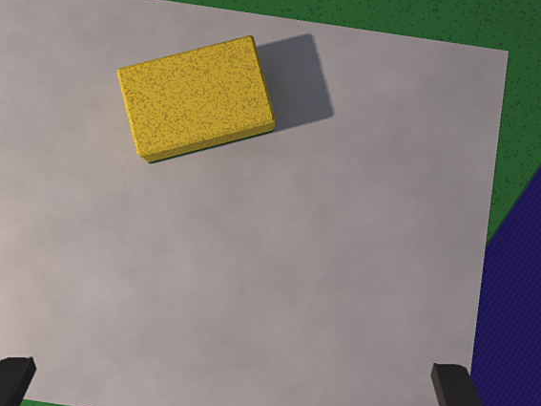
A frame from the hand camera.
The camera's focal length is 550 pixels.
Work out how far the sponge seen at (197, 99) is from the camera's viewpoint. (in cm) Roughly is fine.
35 centimetres
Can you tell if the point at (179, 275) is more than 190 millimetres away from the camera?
Yes
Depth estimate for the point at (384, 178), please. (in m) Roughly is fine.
0.38 metres
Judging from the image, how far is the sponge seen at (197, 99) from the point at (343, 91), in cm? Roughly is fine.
10 centimetres
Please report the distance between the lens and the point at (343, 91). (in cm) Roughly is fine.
39 centimetres
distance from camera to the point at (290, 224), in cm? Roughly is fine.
38 centimetres
